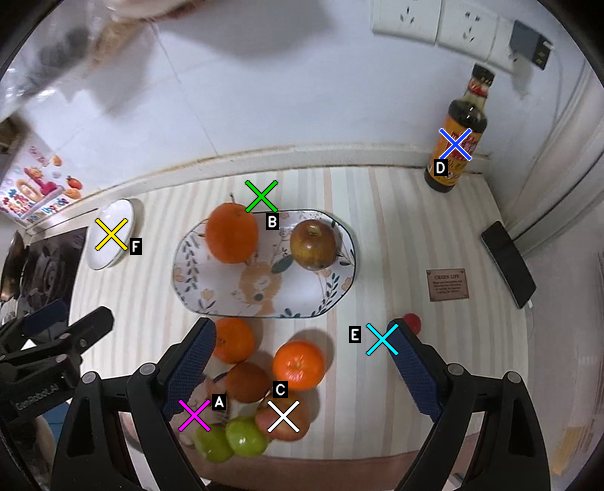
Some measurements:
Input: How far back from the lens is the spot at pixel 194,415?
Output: approximately 10.6 inches
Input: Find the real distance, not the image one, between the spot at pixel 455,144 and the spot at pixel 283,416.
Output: approximately 16.8 inches
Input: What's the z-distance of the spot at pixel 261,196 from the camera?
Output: approximately 15.6 inches
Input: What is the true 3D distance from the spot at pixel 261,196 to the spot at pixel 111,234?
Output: approximately 14.7 inches
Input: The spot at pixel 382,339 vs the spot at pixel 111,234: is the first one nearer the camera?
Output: yes
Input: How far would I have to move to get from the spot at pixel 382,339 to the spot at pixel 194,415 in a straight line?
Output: approximately 11.9 inches
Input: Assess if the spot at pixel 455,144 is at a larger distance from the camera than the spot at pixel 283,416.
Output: yes
